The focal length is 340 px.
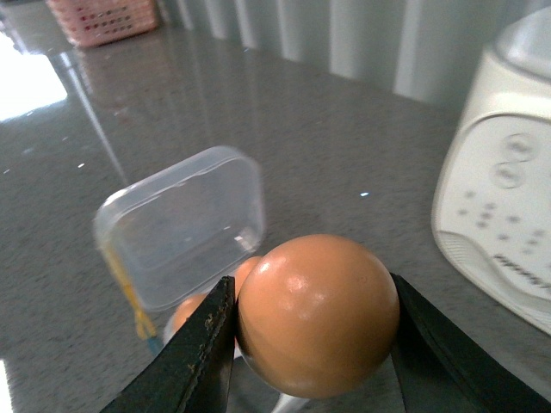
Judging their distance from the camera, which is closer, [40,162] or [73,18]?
[40,162]

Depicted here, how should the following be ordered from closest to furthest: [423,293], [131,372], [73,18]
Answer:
[131,372], [423,293], [73,18]

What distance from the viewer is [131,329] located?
28.0 cm

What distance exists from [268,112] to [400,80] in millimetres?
220

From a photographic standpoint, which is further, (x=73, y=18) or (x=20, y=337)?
(x=73, y=18)

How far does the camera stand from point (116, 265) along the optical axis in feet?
0.626

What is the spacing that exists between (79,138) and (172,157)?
0.191 metres

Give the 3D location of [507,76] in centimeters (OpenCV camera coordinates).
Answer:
(13.4, -7.8, 19.6)

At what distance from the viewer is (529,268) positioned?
214 mm

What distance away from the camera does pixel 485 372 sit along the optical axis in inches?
2.52

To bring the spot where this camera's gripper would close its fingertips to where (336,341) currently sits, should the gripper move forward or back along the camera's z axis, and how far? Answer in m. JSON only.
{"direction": "back", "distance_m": 0.024}

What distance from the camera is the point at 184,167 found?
0.197 meters

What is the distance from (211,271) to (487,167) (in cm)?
21.1

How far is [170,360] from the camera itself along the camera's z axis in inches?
2.61

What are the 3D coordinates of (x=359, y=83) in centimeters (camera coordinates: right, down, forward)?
(14.9, -22.8, 61.3)

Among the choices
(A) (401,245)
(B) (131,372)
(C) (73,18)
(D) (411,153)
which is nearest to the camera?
(B) (131,372)

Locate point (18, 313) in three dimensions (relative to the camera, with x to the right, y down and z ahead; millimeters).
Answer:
(-230, 92, 303)

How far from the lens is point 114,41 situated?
100.6cm

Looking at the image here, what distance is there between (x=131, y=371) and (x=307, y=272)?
23.2cm

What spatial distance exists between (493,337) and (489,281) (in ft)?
0.128

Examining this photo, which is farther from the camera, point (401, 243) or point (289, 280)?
point (401, 243)

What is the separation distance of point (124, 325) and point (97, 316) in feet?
0.095

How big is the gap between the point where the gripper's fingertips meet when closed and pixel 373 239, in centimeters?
24.7

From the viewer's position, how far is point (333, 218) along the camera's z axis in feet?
1.178

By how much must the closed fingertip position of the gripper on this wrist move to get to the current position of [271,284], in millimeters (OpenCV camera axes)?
(-9, -4, -16)

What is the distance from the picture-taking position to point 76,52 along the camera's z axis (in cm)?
98.8

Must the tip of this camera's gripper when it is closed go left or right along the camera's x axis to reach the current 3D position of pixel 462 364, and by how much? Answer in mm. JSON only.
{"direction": "right", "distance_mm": 28}
